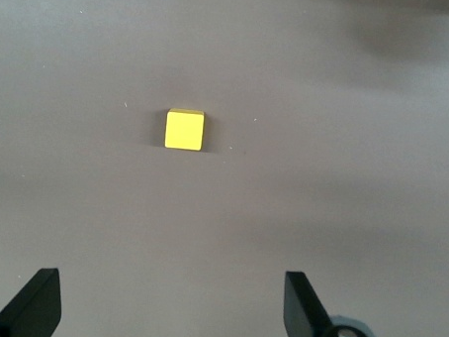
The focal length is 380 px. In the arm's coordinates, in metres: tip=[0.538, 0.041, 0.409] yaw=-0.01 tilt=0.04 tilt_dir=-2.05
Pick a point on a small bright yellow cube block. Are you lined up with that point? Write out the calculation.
Small bright yellow cube block: at (184, 124)
Spot straight below the gripper: (196, 143)
Error right in the picture ≈ -0.016 m
Error up in the picture ≈ 0.026 m
Picture right, in the arm's axes = (cos(yaw), sin(yaw)) = (cos(-0.01), sin(-0.01)) = (1.000, -0.010)
Picture up, in the arm's axes = (-sin(yaw), cos(yaw)) = (0.010, 1.000)
Move = error right × picture right + error up × picture up = -0.016 × (1.000, -0.010) + 0.026 × (0.010, 1.000) = (-0.016, 0.026) m
Target = tip + move = (0.538, 0.041) + (-0.016, 0.026) = (0.522, 0.067) m
Distance to move = √((-0.016)² + 0.026²) = 0.031 m
Lined up (within 0.02 m)? 0.031 ≥ 0.02, so no
